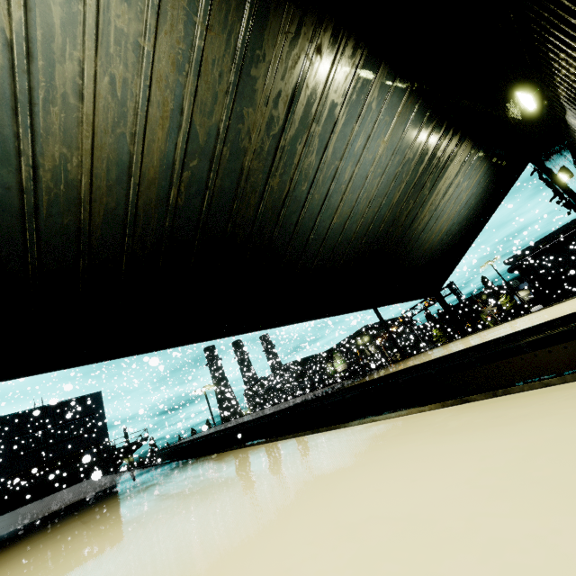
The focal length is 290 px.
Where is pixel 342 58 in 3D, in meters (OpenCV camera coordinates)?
(0.78, -3.28, 4.12)

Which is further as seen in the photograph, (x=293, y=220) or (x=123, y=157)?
(x=293, y=220)

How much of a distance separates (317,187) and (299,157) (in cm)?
75

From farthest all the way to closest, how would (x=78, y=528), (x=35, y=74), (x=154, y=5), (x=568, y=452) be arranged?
(x=154, y=5)
(x=35, y=74)
(x=78, y=528)
(x=568, y=452)

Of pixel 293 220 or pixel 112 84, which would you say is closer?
pixel 112 84

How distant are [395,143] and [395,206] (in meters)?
1.69

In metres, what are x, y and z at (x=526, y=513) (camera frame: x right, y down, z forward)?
(0.38, 0.36, 0.46)

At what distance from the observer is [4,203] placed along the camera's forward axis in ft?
9.45

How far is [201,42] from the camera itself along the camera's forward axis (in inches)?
121

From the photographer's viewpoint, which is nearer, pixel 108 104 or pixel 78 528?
pixel 78 528

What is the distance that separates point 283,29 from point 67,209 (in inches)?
129

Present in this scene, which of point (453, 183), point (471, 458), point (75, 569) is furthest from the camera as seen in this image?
point (453, 183)

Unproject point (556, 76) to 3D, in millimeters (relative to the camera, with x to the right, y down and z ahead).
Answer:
(2696, -2127, 2891)

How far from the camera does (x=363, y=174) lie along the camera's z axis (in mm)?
5781

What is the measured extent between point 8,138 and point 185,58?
1.88 m

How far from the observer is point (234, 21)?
3137 millimetres

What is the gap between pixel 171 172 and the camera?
3635mm

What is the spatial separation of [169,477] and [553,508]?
9.31 ft

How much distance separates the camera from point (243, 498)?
3.64 feet

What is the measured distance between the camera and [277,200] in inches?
192

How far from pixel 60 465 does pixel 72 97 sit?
39240 mm

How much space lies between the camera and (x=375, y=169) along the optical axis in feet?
19.5

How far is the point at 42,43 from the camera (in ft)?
8.03
